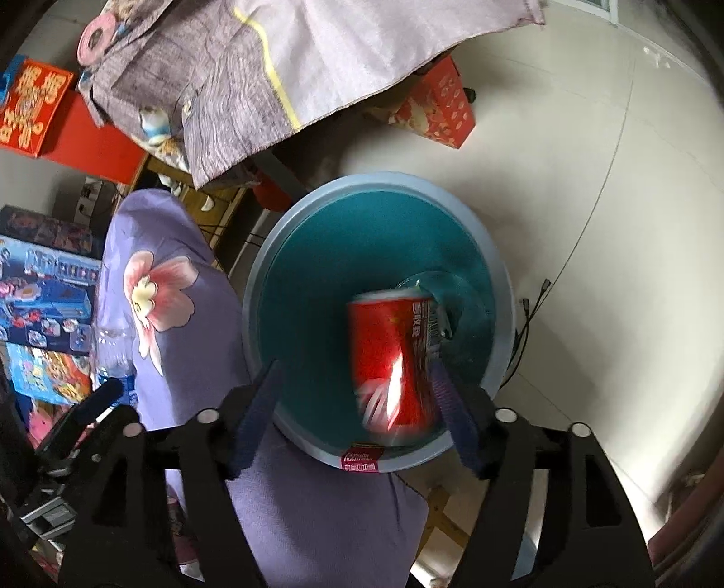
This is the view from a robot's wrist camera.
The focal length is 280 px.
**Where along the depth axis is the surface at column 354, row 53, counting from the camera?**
Approx. 26.8 centimeters

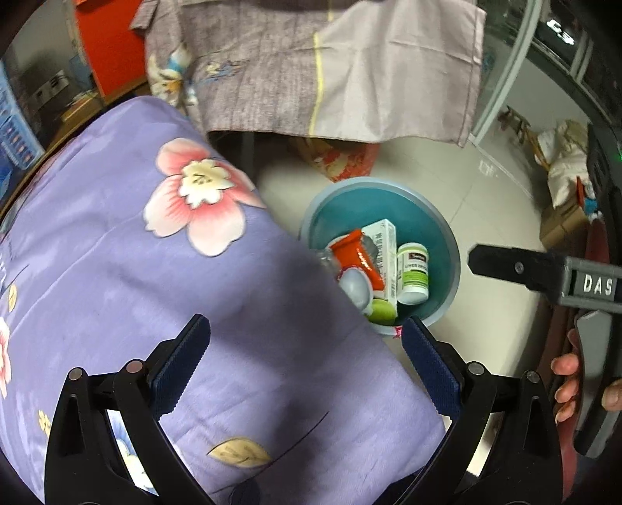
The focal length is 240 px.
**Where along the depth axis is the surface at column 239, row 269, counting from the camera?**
Approx. 20.3 centimeters

